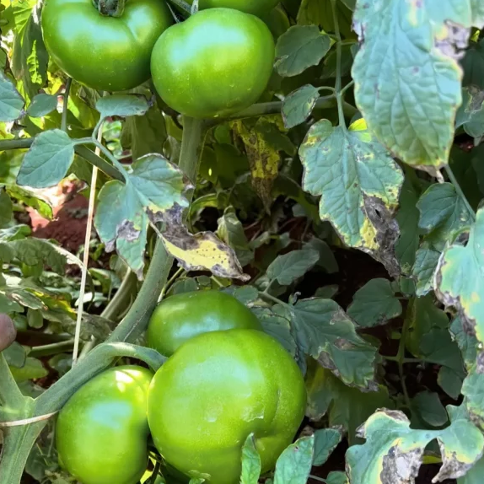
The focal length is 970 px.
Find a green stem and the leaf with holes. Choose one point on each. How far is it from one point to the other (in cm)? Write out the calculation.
Green stem: at (337, 56), depth ≈ 56.4 cm
Leaf with holes: at (354, 187), depth ≈ 51.4 cm
Gap in the image plane ≈ 8.1 cm
Depth gap = 56.4 - 51.4 = 5.0 cm
Straight-line distance = √(gap in the image plane² + depth gap²) = √(8.1² + 5.0²) = 9.5 cm
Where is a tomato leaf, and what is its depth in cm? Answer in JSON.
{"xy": [398, 475], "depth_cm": 46.8}
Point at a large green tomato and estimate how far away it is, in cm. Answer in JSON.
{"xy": [225, 403], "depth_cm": 51.4}
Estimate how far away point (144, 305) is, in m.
0.616
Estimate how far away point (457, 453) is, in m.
0.460
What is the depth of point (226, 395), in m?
0.515
